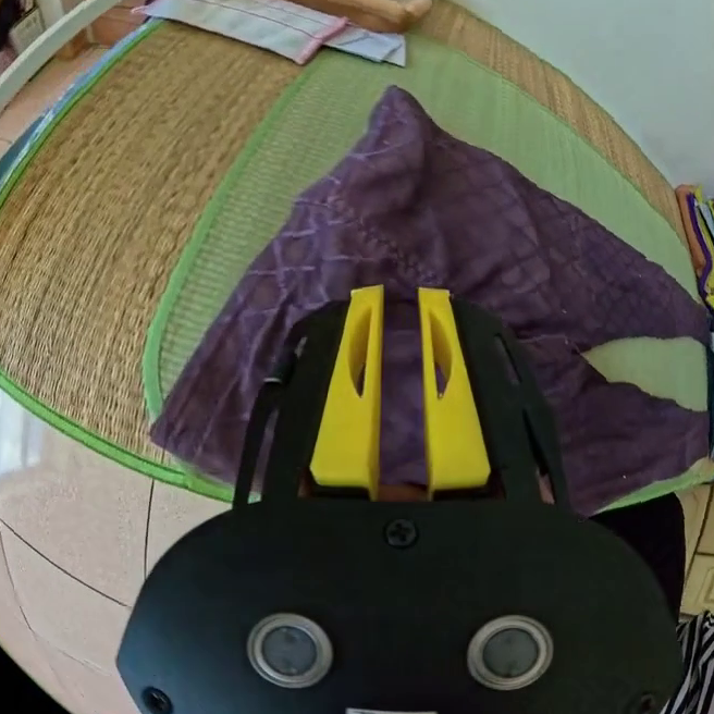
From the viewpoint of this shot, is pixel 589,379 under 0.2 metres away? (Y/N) N
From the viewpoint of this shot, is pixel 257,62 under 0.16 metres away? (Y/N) N
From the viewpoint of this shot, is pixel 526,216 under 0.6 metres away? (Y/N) Y
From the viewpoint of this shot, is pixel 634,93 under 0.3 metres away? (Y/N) N
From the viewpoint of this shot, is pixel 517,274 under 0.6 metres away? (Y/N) Y
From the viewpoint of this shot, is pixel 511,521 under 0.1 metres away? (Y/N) Y
